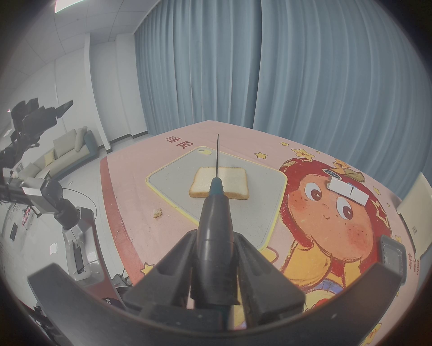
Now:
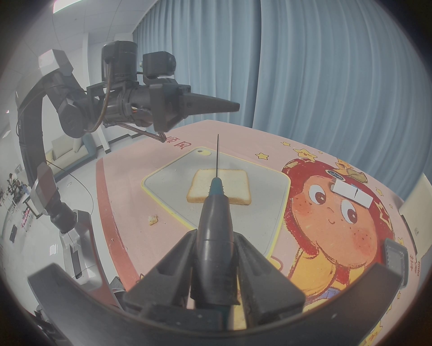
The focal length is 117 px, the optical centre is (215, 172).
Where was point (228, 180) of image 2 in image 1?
[228, 177]
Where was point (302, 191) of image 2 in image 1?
[299, 188]
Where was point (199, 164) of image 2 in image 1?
[200, 162]
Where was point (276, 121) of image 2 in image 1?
[276, 121]
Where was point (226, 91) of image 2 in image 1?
[227, 93]
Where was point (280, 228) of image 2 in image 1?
[276, 221]
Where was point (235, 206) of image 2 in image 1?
[233, 200]
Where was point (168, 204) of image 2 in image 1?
[172, 198]
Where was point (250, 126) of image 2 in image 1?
[251, 126]
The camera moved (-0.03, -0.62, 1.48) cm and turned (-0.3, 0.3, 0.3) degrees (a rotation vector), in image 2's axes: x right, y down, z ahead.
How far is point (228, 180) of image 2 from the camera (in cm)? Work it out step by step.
In image 1: (228, 177)
Lens distortion: small
Corrected for the turn = (228, 177) rotated by (0.3, -0.3, -0.3) degrees = (227, 176)
Shift in y = 176 - 180 = -4 px, too small to triangulate
Depth by eye: about 20.0 cm
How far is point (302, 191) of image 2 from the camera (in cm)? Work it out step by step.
In image 1: (299, 188)
Lens distortion: too large to triangulate
Depth by eye: about 19.6 cm
